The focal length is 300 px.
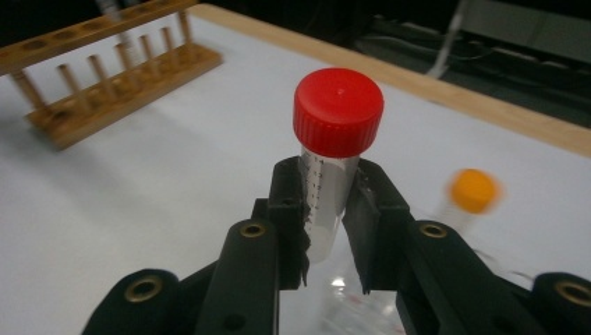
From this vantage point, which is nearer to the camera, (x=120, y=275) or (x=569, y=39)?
(x=120, y=275)

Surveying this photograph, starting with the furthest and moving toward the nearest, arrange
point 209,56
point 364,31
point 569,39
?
point 364,31, point 569,39, point 209,56

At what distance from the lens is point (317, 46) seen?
1.755 ft

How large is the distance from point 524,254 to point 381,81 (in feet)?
0.99

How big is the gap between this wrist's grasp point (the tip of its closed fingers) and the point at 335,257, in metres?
0.15

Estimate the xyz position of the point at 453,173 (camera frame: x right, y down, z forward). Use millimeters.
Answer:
(164, 6, 310)

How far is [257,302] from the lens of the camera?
0.165 feet

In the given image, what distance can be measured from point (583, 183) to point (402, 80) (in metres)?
0.25

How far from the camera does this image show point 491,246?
10.05 inches

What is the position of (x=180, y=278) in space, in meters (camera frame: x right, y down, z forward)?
(-0.087, 0.084, 0.230)

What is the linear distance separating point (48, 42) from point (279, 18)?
1.35 metres

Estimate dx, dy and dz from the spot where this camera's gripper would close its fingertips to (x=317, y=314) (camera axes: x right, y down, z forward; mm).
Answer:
(7, 96, 103)

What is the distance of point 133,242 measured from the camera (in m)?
0.25

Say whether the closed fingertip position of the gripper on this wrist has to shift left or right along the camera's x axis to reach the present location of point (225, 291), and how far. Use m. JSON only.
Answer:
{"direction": "left", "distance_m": 0.021}

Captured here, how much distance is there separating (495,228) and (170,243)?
0.28 m

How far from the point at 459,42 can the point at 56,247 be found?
2135 mm

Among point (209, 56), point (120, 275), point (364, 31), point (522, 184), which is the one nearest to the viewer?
point (120, 275)

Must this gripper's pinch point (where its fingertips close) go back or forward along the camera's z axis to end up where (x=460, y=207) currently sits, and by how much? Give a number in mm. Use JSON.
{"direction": "forward", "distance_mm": 31}

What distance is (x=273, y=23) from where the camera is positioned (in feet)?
4.95

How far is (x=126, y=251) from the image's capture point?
24.4 cm

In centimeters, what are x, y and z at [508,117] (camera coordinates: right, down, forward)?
(29.0, -6.8, 40.7)

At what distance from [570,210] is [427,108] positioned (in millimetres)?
179

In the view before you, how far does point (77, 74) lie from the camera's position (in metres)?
0.42

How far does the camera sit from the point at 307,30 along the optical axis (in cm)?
153.9

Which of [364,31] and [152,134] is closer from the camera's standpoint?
[152,134]

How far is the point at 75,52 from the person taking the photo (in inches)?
18.05

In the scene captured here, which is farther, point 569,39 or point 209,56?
point 569,39
